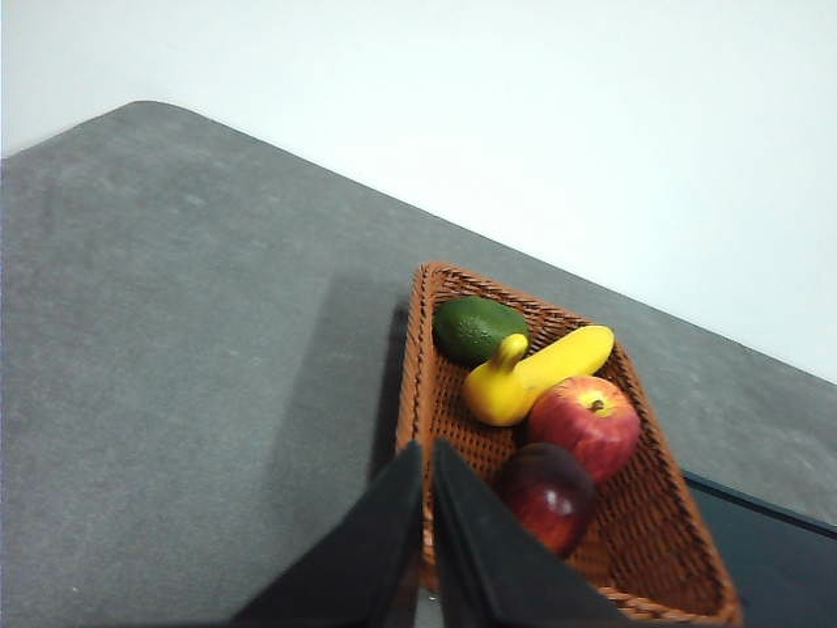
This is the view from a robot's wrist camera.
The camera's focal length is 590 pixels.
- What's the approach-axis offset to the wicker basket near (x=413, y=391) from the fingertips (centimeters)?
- About 19.9 centimeters.
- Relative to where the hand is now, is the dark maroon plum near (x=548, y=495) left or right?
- Right.
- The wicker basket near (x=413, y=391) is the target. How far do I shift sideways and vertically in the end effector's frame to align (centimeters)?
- Left: 0.9 centimeters, down: 9.0 centimeters.
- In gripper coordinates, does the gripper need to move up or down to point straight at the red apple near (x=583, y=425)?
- Down.
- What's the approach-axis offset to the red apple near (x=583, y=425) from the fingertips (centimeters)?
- About 22.3 centimeters.
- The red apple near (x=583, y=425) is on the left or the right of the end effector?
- Right.
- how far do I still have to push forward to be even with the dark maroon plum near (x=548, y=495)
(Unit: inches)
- About 6.2 inches.
